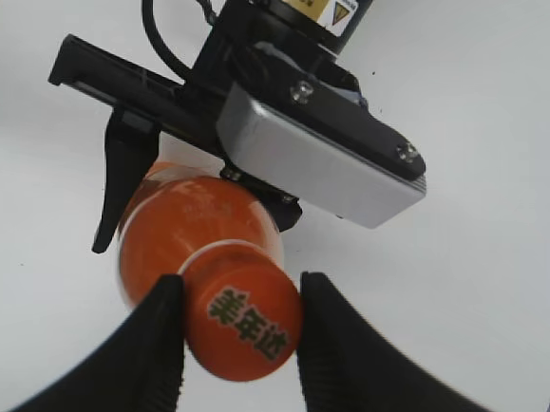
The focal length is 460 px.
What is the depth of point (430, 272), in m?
0.40
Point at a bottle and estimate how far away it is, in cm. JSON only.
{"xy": [192, 223], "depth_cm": 15.4}
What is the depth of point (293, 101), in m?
0.14
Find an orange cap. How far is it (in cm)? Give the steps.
Location: (242, 303)
Endpoints: (240, 241), (247, 379)
Size in pixels = √((247 - 240)² + (379 - 241)²) = 138 px
True size ≈ 3.5 cm
Depth = focal length · true size / size in pixels = 460 · 3.5 / 138 = 11.7 cm
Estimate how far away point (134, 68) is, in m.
0.22
